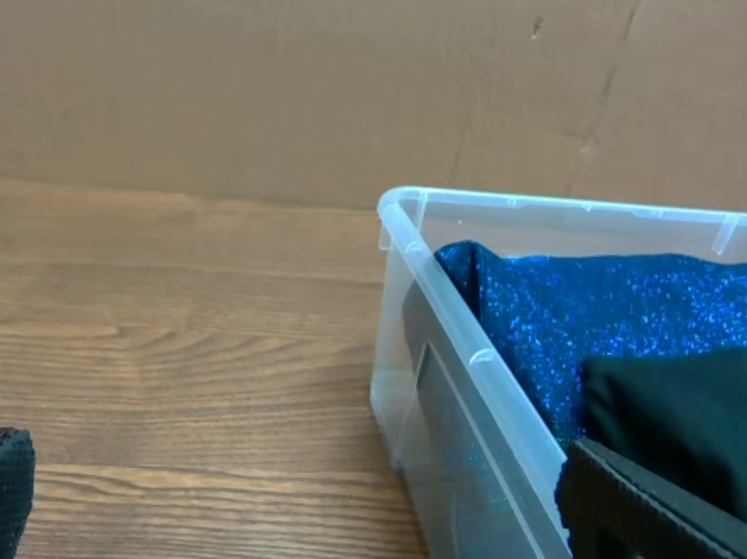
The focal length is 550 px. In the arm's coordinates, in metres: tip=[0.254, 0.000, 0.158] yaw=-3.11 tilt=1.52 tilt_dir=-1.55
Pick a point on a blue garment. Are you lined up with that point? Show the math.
Blue garment: at (568, 309)
Going straight down, the gripper lands: below the image
Error right in the image ≈ 0.123 m
Error up in the image ≈ 0.126 m
Image right, in the arm's axes = (cos(yaw), sin(yaw)) = (cos(-3.11), sin(-3.11)) = (-1.000, -0.032)
Image up, in the arm's axes = (-sin(yaw), cos(yaw)) = (0.032, -1.000)
Move = error right × image right + error up × image up = 0.123 × (-1.000, -0.032) + 0.126 × (0.032, -1.000) = (-0.119, -0.130) m
Target = tip + move = (0.254, 0.000) + (-0.119, -0.130) = (0.135, -0.130) m
Length of the move = √((-0.119)² + (-0.130)²) = 0.176 m
Lined up (within 0.02 m)? 0.176 ≥ 0.02, so no
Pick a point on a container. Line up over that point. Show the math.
Container: at (474, 450)
Going straight down, the gripper lands: below the image
Error right in the image ≈ 0.077 m
Error up in the image ≈ 0.076 m
Image right, in the arm's axes = (cos(yaw), sin(yaw)) = (cos(-3.11), sin(-3.11)) = (-1.000, -0.032)
Image up, in the arm's axes = (-sin(yaw), cos(yaw)) = (0.032, -1.000)
Move = error right × image right + error up × image up = 0.077 × (-1.000, -0.032) + 0.076 × (0.032, -1.000) = (-0.075, -0.078) m
Target = tip + move = (0.254, 0.000) + (-0.075, -0.078) = (0.179, -0.078) m
Length of the move = √((-0.075)² + (-0.078)²) = 0.108 m
Lined up before the move (within 0.02 m)? 0.108 ≥ 0.02, so no
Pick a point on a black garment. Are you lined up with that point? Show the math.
Black garment: at (719, 417)
Going straight down, the gripper lands: below the image
Error right in the image ≈ 0.136 m
Error up in the image ≈ 0.056 m
Image right, in the arm's axes = (cos(yaw), sin(yaw)) = (cos(-3.11), sin(-3.11)) = (-1.000, -0.032)
Image up, in the arm's axes = (-sin(yaw), cos(yaw)) = (0.032, -1.000)
Move = error right × image right + error up × image up = 0.136 × (-1.000, -0.032) + 0.056 × (0.032, -1.000) = (-0.134, -0.060) m
Target = tip + move = (0.254, 0.000) + (-0.134, -0.060) = (0.120, -0.060) m
Length of the move = √((-0.134)² + (-0.060)²) = 0.147 m
Lined up (within 0.02 m)? 0.147 ≥ 0.02, so no
